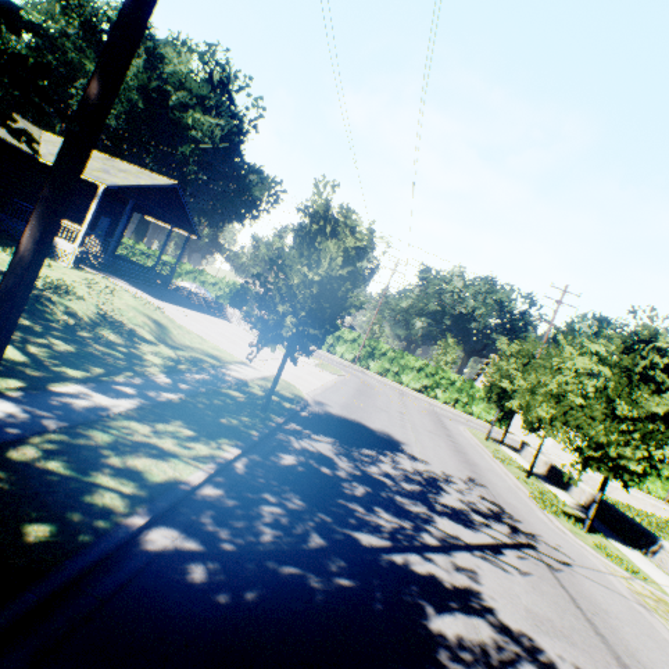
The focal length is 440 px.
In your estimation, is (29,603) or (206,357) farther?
(206,357)

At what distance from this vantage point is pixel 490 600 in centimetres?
780

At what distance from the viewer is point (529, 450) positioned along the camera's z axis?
29417 millimetres

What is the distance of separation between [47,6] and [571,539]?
82947mm

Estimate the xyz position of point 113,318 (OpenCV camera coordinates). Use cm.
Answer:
(-753, -56, 1436)

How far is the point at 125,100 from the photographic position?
2331 inches

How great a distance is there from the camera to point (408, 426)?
2223 centimetres

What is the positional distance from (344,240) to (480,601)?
8051 mm

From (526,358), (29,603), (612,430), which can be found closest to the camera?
(29,603)

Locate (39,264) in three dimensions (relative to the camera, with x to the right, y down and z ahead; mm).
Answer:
(-2348, -558, 3281)

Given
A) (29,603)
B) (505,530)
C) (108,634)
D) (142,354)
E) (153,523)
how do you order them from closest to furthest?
(29,603)
(108,634)
(153,523)
(505,530)
(142,354)

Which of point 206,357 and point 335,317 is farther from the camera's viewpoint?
point 206,357

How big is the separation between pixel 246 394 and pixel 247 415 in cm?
217

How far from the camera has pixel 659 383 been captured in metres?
15.1

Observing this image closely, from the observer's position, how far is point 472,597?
7588mm

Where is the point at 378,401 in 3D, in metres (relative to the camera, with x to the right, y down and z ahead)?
(2.37, 3.78, 26.46)

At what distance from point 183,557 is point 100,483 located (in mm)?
1434

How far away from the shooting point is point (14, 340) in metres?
8.98

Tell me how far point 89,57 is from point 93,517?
75.9 metres

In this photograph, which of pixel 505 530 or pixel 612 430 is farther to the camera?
pixel 612 430

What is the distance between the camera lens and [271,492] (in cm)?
791

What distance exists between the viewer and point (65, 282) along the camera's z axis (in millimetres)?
14601

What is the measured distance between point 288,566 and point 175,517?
159 cm
